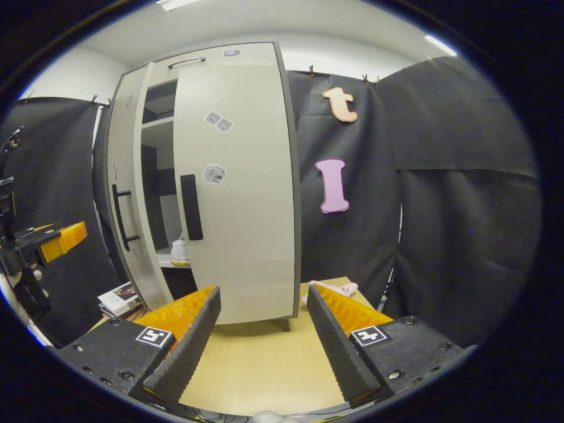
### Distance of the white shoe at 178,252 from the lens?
roughly 42.7 cm

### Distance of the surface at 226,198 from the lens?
roughly 37.2 cm

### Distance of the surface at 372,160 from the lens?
roughly 98.2 cm

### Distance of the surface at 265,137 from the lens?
roughly 37.1 cm

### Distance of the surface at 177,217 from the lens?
roughly 69.1 cm

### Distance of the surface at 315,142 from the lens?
roughly 96.1 cm

